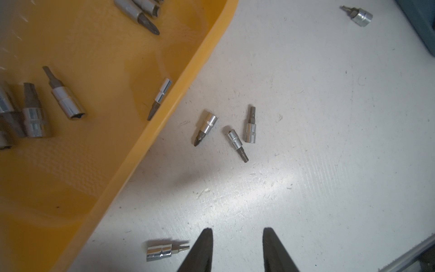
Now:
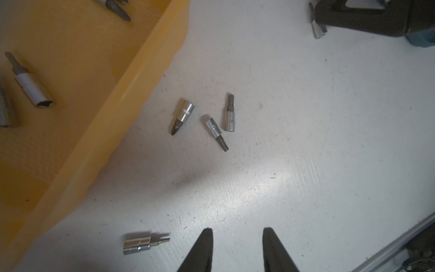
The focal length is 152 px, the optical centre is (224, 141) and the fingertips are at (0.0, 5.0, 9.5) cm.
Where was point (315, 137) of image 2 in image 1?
[332, 148]
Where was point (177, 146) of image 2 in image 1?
[199, 156]
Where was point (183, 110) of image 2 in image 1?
[207, 121]
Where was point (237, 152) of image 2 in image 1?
[256, 163]
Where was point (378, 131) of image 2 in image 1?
[395, 143]
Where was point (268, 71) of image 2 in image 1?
[289, 83]
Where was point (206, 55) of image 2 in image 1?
[229, 67]
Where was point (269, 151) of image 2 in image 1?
[287, 162]
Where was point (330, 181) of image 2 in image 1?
[345, 192]
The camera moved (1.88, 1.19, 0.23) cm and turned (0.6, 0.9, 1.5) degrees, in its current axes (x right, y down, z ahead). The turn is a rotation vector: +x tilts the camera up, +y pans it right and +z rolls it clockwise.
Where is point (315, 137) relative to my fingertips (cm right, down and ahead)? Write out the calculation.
In image 1: (332, 148)
Lens distortion: small
Corrected for the turn = (332, 148) rotated by (-0.6, -0.9, -1.5) degrees = (329, 147)
Shift in x = 329 - 315 = 14 px
Pixels from centre = 329 - 224 = 105 px
Depth = (focal length * move right - pixels from centre * move ahead) / shift = (152 * 1.88 - 105 * 0.23) / 14 = (285.76 - 24.15) / 14 = 261.61 / 14 = 18.7 cm
Right of the camera = (x - centre x) * depth / focal length = (315 - 224) * 18.7 / 152 = 11.2 cm
Down from the camera = (y - centre y) * depth / focal length = (137 - 141) * 18.7 / 152 = -0.5 cm
From the fingertips = (right, down, depth) - fingertips = (11.2, -0.5, 18.7) - (0.0, 5.0, 9.5) = (11.2, -5.5, 9.2) cm
Would closing now pinch that exact spot? no
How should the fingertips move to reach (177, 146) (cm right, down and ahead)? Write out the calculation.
In image 1: (199, 156)
Lens distortion: small
Corrected for the turn = (199, 156) rotated by (-0.6, -0.9, -1.5) degrees = (197, 158)
Shift in x = 197 - 177 = 20 px
Pixels from centre = 197 - 224 = -27 px
Depth = (focal length * move right - pixels from centre * move ahead) / shift = (152 * 1.88 - (-27) * 0.23) / 20 = (285.76 - (-6.21)) / 20 = 291.97 / 20 = 14.6 cm
Right of the camera = (x - centre x) * depth / focal length = (177 - 224) * 14.6 / 152 = -4.5 cm
Down from the camera = (y - centre y) * depth / focal length = (146 - 141) * 14.6 / 152 = 0.5 cm
From the fingertips = (right, down, depth) - fingertips = (-4.5, 0.5, 14.6) - (0.0, 5.0, 9.5) = (-4.5, -4.5, 5.1) cm
Would closing now pinch that exact spot? no
